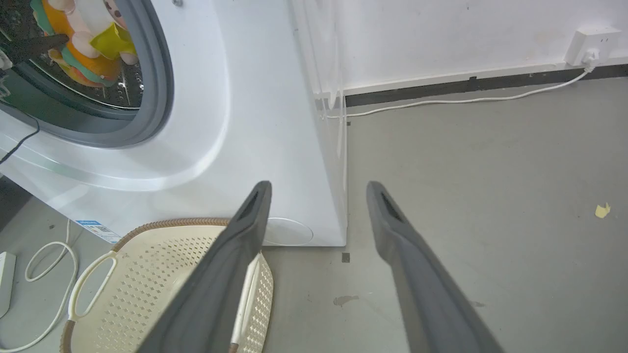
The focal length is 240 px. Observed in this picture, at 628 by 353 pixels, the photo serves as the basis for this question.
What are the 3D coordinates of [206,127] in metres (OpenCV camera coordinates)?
(-0.134, -0.059, 0.302)

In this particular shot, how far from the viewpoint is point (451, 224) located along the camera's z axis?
0.491m

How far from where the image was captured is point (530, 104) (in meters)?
0.655

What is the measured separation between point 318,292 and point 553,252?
1.430ft

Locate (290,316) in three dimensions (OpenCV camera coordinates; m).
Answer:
(-0.039, 0.265, 0.440)

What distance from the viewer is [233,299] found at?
6.8 centimetres

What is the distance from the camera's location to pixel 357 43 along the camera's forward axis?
68.7 cm

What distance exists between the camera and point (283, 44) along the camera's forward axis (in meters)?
0.201

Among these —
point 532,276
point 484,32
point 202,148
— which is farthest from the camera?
point 484,32

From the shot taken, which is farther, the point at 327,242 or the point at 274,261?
the point at 274,261

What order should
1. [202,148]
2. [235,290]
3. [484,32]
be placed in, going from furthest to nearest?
[484,32], [202,148], [235,290]

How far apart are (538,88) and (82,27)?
41.72 inches

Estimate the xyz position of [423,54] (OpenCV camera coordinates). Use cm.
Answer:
(32.2, -34.8, 68.5)

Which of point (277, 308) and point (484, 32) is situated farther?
point (484, 32)

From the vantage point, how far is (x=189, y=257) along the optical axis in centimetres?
51.6

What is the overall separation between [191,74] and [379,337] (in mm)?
468

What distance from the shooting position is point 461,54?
2.199 ft

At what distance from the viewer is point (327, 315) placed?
43.0 cm

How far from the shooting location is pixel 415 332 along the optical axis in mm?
61

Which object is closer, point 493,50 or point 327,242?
point 327,242

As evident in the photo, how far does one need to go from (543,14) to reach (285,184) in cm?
79.7

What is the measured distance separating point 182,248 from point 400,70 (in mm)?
755

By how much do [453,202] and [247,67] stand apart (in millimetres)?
505
